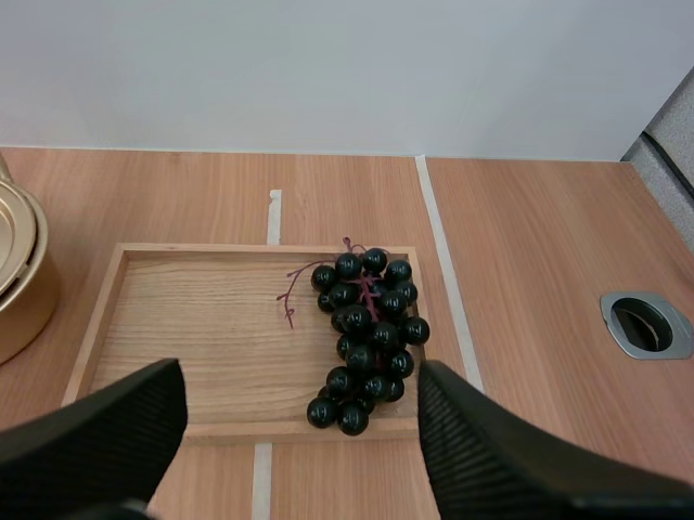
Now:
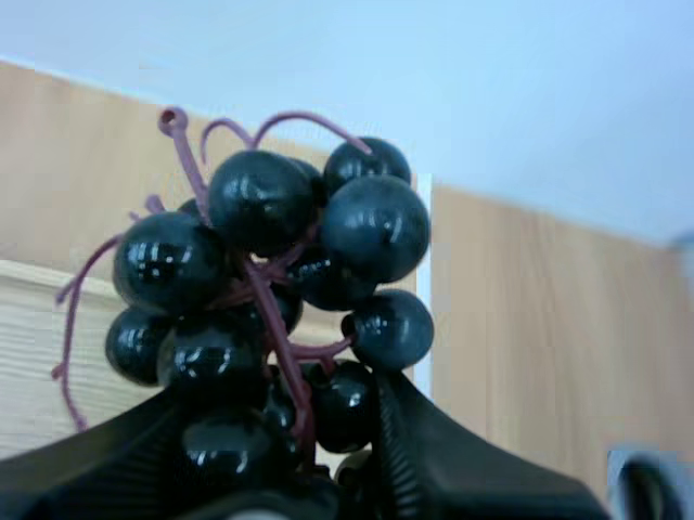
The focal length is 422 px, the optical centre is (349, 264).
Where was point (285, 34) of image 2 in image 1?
[308, 86]
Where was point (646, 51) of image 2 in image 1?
[525, 33]
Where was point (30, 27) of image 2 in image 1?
[161, 127]
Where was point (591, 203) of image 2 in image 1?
[544, 144]
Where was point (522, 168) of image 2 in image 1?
[483, 131]
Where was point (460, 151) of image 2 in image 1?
[437, 131]
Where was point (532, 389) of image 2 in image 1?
[532, 269]
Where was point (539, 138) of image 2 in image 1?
[485, 106]
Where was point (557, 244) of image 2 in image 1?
[529, 178]
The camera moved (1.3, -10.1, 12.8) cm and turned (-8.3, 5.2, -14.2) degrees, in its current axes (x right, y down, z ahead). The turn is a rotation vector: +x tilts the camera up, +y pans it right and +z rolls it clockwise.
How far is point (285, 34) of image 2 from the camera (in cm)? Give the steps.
Match in image 1: (308, 86)
Lens distortion: small
With the camera's turn undone = (308, 86) rotated by (8.3, -5.2, 14.2) degrees = (322, -3)
Disparity in x = 322 − 285 = 37 px
Pixels from centre = 322 − 349 = -27 px
Depth = (focal length × move right − pixels from centre × move ahead) ÷ disparity = (422 × 1.3 − (-27) × 12.8) ÷ 37 = (548.6 − (-345.6)) ÷ 37 = 894.2 ÷ 37 = 24.2 cm
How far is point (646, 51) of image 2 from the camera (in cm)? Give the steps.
Match in image 1: (525, 33)
Lens distortion: small
With the camera's turn undone = (525, 33) rotated by (8.3, -5.2, 14.2) degrees = (555, 9)
Disparity in x = 555 − 646 = -91 px
Pixels from centre = 555 − 349 = 206 px
Depth = (focal length × move right − pixels from centre × move ahead) ÷ disparity = (422 × 1.3 − 206 × 12.8) ÷ (-91) = (548.6 − 2636.8) ÷ (-91) = -2088.2 ÷ (-91) = 22.9 cm
